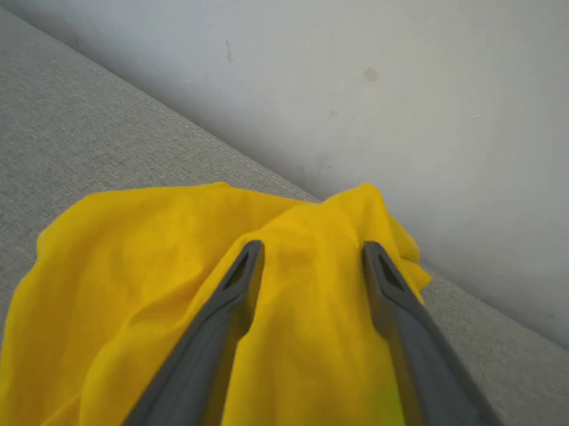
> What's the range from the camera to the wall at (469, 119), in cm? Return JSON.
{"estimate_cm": 16.5}
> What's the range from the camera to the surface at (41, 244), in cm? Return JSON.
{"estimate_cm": 14.0}
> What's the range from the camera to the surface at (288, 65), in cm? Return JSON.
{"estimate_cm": 21.5}
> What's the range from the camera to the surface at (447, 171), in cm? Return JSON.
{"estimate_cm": 20.1}
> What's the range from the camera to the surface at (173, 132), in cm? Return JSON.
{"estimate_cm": 22.3}
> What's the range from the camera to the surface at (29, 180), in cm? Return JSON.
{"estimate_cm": 17.8}
